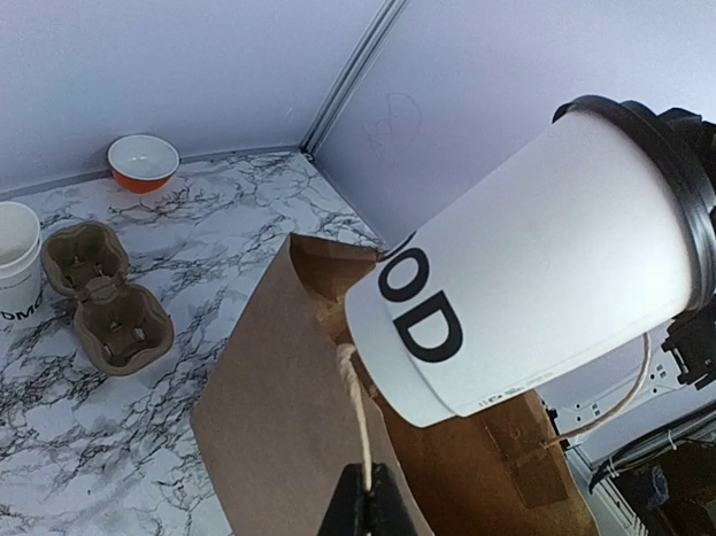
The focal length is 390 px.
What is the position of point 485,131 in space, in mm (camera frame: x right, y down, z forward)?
(236, -255, 666)

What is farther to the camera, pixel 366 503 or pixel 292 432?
pixel 292 432

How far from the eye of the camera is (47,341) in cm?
34.5

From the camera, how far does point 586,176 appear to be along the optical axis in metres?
0.092

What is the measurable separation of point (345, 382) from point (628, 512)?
3.095 ft

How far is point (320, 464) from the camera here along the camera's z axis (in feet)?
0.594

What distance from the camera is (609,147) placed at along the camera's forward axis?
89 mm

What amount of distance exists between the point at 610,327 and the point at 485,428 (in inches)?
6.88

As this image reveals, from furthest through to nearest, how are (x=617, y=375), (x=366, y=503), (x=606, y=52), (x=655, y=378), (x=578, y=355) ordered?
(x=617, y=375) → (x=606, y=52) → (x=655, y=378) → (x=578, y=355) → (x=366, y=503)

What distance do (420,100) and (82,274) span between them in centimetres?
66.9

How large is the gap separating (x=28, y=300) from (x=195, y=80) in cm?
43.2

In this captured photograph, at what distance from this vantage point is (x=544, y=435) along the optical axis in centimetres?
20.6

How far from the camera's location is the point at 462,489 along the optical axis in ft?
0.815

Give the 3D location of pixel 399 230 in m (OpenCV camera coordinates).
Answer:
(0.090, -0.083, 0.841)

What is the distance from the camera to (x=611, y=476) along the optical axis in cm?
62.0

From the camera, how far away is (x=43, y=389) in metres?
0.311

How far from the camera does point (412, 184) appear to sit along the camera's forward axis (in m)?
0.793

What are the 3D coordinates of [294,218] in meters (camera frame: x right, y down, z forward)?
(-0.116, -0.091, 0.704)

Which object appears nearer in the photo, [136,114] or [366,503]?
[366,503]

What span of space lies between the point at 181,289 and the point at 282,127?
0.477 meters

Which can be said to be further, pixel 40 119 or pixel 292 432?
pixel 40 119

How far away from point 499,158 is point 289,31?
1.471 ft

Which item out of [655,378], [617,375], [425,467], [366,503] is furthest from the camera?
[617,375]
